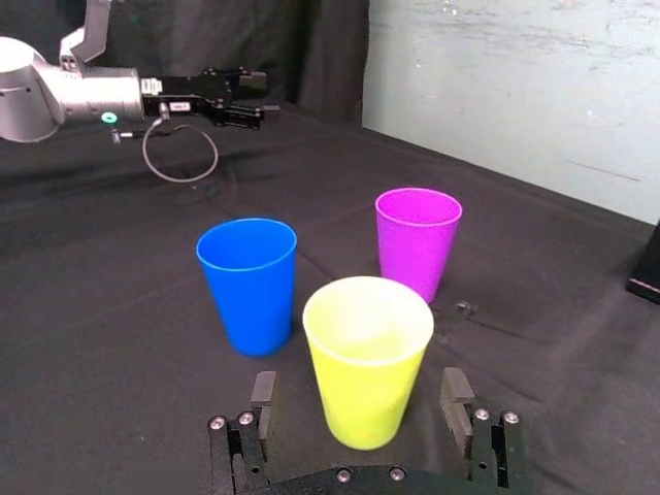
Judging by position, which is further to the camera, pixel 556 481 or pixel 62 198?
pixel 62 198

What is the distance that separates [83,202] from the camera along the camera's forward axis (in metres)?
0.498

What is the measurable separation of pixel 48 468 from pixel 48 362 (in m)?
0.088

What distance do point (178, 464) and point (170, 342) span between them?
3.88 inches

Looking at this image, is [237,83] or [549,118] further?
[549,118]

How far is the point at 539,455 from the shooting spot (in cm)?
22.5

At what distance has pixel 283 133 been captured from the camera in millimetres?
725

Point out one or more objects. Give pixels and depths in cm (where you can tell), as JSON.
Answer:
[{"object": "blue cup", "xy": [249, 284], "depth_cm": 24.0}, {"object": "yellow-green cup", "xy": [366, 356]}]

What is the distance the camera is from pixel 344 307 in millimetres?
226

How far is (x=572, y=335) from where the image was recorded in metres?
0.303

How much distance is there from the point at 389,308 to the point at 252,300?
3.32 inches

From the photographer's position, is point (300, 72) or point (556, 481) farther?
point (300, 72)

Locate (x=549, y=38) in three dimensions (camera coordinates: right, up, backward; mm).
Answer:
(371, 373, -695)

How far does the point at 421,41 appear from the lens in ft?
2.987

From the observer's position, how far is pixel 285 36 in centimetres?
90.0

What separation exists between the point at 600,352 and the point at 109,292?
1.285 feet

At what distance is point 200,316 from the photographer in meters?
0.324

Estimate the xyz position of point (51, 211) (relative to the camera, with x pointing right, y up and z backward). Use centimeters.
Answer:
(-33.5, 5.0, -47.7)
